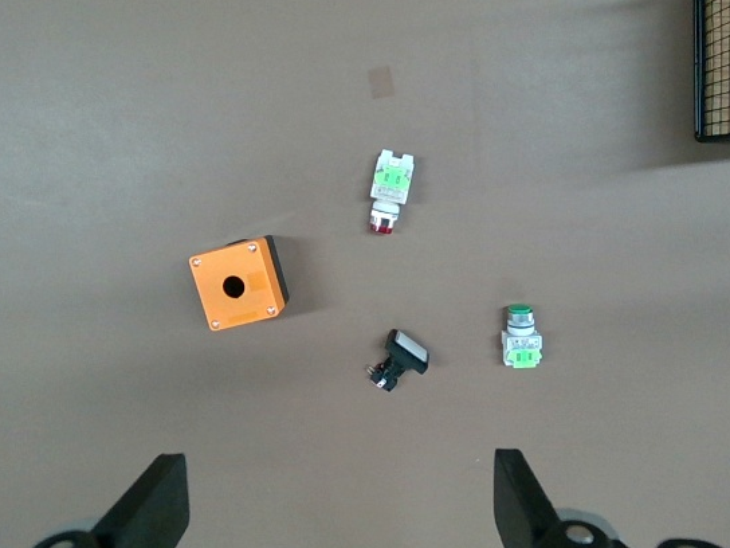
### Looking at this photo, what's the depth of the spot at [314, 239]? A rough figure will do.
56cm

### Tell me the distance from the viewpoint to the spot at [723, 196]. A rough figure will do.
53cm

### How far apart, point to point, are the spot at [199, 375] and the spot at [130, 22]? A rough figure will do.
38cm

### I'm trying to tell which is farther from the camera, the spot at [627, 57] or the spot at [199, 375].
the spot at [199, 375]

